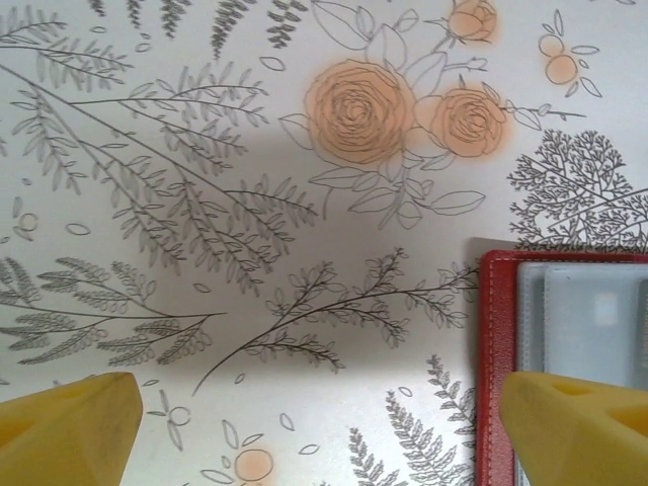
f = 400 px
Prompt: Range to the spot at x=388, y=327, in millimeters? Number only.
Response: 140

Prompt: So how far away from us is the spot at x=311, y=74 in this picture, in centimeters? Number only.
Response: 14.4

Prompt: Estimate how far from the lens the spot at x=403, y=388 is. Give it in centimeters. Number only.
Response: 13.9

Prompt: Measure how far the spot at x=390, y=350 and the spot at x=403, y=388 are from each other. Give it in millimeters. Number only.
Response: 14

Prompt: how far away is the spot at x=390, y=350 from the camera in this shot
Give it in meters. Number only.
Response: 0.140

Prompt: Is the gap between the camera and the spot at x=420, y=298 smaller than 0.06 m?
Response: No

